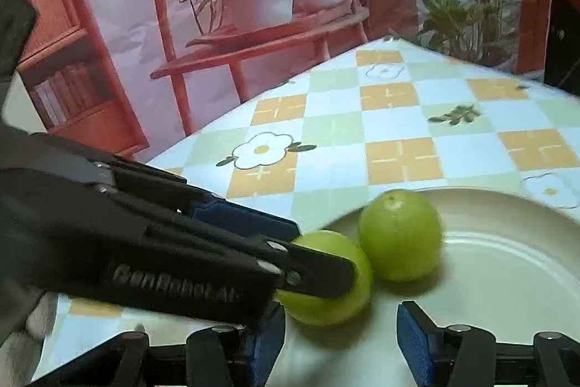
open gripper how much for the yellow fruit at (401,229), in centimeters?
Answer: ~4.1 centimeters
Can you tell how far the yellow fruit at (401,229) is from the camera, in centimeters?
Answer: ~19.7 centimeters
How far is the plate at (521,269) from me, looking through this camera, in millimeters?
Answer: ~203 millimeters
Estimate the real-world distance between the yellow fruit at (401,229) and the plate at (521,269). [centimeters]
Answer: ~7.1 centimeters
